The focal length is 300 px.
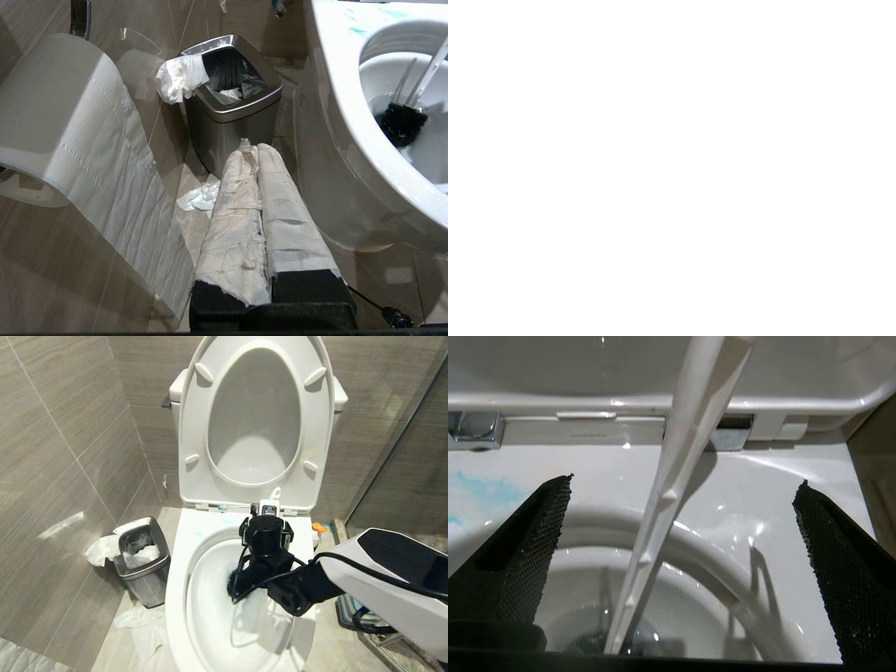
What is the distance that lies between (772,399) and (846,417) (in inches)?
2.33

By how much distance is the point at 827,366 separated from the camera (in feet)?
0.575

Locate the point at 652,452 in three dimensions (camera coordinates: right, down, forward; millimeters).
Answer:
(-14, -37, 218)

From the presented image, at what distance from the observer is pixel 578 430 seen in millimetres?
200

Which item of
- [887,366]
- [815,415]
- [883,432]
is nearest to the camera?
[887,366]

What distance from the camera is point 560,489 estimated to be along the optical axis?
110mm

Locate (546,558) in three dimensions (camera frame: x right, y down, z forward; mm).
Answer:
(-42, 18, 98)

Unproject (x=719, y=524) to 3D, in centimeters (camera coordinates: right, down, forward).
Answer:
(3.0, 1.4, 20.1)

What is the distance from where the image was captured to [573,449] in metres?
0.210

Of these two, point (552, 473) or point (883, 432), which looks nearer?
point (552, 473)

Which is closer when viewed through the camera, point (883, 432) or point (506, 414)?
point (506, 414)

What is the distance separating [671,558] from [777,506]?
9.0 cm

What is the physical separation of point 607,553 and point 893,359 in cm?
22.8

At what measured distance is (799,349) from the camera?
0.165 m

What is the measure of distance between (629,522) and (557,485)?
0.094 metres

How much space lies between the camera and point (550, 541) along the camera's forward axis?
103mm

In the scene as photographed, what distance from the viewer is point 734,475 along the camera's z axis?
0.717 ft

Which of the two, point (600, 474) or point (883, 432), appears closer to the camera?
point (600, 474)

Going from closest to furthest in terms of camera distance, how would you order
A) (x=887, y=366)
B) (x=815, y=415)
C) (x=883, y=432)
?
(x=887, y=366) → (x=815, y=415) → (x=883, y=432)

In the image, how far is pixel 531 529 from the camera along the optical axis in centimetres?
8.9

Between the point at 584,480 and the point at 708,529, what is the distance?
9.0 centimetres

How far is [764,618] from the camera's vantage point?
0.661 feet

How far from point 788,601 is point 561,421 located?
0.180m
